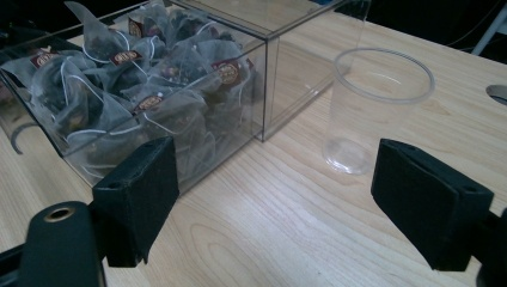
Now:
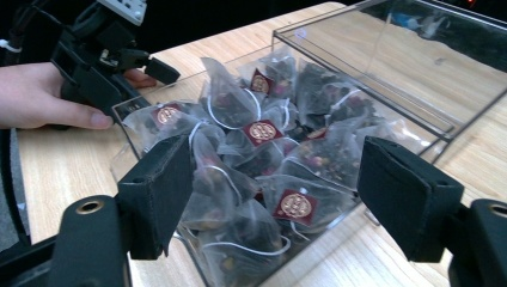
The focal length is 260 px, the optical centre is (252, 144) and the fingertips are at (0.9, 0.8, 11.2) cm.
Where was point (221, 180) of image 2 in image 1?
[81, 87]
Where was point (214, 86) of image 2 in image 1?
[86, 31]
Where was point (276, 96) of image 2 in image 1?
[147, 36]
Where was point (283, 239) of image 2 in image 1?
[136, 122]
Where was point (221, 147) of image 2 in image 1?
[89, 70]
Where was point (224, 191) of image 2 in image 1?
[85, 98]
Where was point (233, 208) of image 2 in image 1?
[96, 110]
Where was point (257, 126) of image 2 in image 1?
[122, 53]
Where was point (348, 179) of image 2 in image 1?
[193, 80]
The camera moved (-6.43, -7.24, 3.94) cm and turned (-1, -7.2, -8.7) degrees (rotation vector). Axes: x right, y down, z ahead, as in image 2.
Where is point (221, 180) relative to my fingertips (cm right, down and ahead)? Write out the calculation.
Match in image 1: (81, 87)
Lens distortion: small
Without the rotation = (81, 87) rotated by (1, 7.2, 8.7) degrees = (134, 65)
Shift in y = 65 − 180 = -115 px
Pixels from centre = 65 − 144 = -79 px
Depth = (focal length × move down − pixels from centre × move ahead) / shift = (260 × (-7.24) − (-79) × 3.94) / (-115) = (-1882.4 − (-311.26)) / (-115) = -1571.14 / (-115) = 13.7 cm
Right of the camera = (x − centre x) × depth / focal length = (221 − 252) × 13.7 / 260 = -1.6 cm
Down from the camera = (y − centre y) × depth / focal length = (180 − 144) × 13.7 / 260 = 1.9 cm
From the fingertips = (right, down, depth) − fingertips = (-1.6, 1.9, 13.7) − (0.9, 0.8, 11.2) = (-2.5, 1.1, 2.5) cm
Between the fingers? no
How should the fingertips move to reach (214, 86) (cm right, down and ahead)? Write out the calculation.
Match in image 1: (86, 31)
Lens distortion: small
Without the rotation = (86, 31) rotated by (1, 7.2, 8.7) degrees = (145, 13)
Shift in y = 13 − 86 = -73 px
Pixels from centre = 13 − 144 = -131 px
Depth = (focal length × move down − pixels from centre × move ahead) / shift = (260 × (-7.24) − (-131) × 3.94) / (-73) = (-1882.4 − (-516.14)) / (-73) = -1366.26 / (-73) = 18.7 cm
Right of the camera = (x − centre x) × depth / focal length = (214 − 252) × 18.7 / 260 = -2.7 cm
Down from the camera = (y − centre y) × depth / focal length = (86 − 144) × 18.7 / 260 = -4.2 cm
From the fingertips = (right, down, depth) − fingertips = (-2.7, -4.2, 18.7) − (0.9, 0.8, 11.2) = (-3.6, -5.0, 7.5) cm
Between the fingers? no
